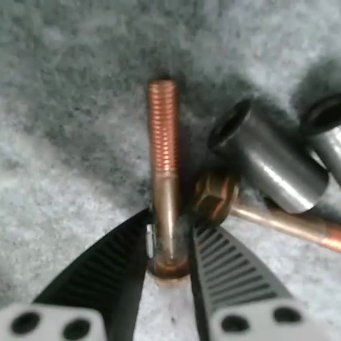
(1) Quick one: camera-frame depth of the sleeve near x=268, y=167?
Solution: 9.3 centimeters
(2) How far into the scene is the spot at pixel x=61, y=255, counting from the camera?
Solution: 13.0 centimeters
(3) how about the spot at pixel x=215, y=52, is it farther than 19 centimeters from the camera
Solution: nope
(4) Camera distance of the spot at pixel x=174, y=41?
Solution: 8.6 centimeters
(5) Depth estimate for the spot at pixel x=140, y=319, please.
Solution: 14.5 centimeters
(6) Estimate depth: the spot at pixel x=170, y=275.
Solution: 11.4 centimeters
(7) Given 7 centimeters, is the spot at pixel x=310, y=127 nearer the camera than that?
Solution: nope
